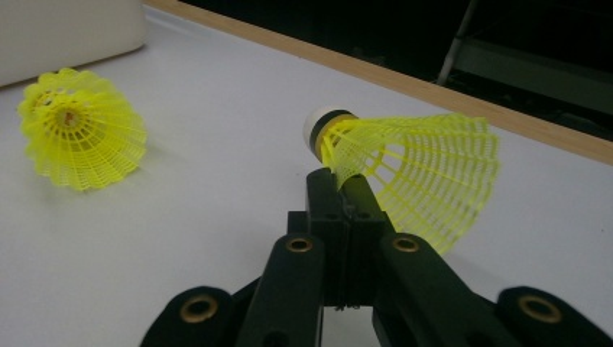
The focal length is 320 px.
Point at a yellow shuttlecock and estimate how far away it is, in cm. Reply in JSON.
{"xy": [81, 123], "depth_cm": 22.2}
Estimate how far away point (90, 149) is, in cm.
22.3
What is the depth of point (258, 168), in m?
0.238
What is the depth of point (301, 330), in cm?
4.9
